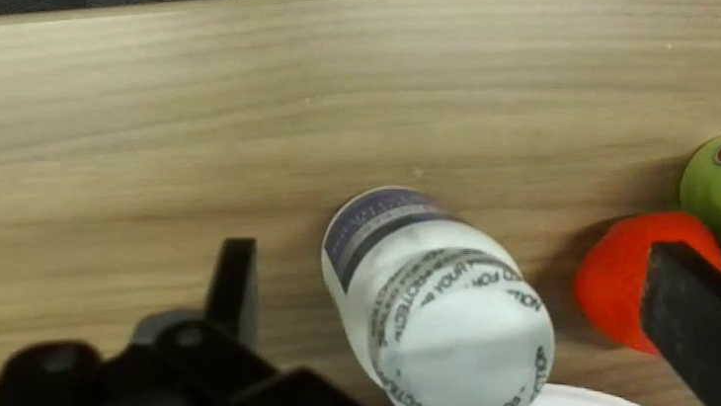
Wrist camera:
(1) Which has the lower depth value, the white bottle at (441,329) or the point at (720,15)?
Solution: The white bottle at (441,329).
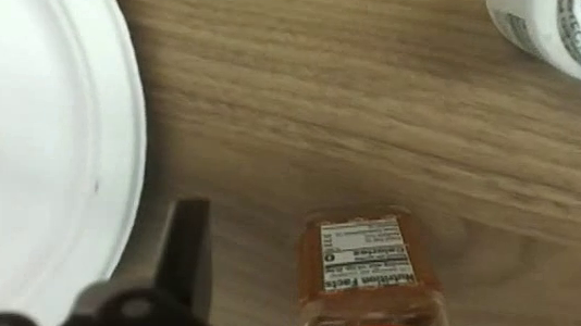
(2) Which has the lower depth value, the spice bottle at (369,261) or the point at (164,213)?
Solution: The spice bottle at (369,261).
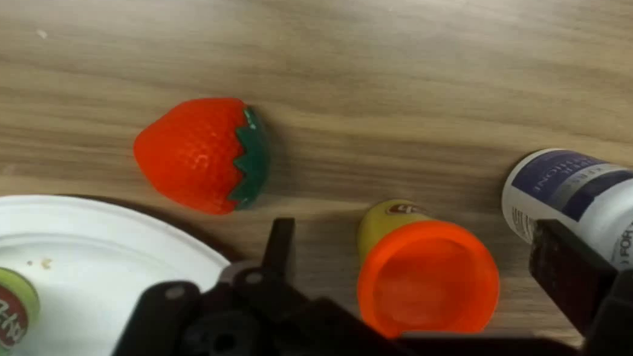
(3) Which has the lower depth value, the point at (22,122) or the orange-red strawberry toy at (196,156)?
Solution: The orange-red strawberry toy at (196,156).
